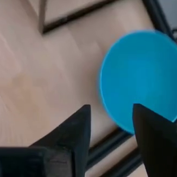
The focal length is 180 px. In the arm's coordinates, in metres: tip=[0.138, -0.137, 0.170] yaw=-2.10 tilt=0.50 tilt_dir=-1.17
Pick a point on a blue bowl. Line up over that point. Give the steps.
Blue bowl: pixel (145, 76)
Where the gripper would land: (65, 96)
Error right in the picture ≈ 0.127 m
Error up in the picture ≈ 0.032 m
Picture right, in the arm's axes = (cos(yaw), sin(yaw)) = (cos(-2.10), sin(-2.10)) = (-0.505, -0.863)
Picture up, in the arm's axes = (-sin(yaw), cos(yaw)) = (0.863, -0.505)
Move = error right × picture right + error up × picture up = 0.127 × (-0.505, -0.863) + 0.032 × (0.863, -0.505) = (-0.037, -0.126) m
New position = tip + move = (0.138, -0.137) + (-0.037, -0.126) = (0.101, -0.263) m
Distance to move = √((-0.037)² + (-0.126)²) = 0.131 m
Already lined up (within 0.02 m)? 0.131 ≥ 0.02, so no
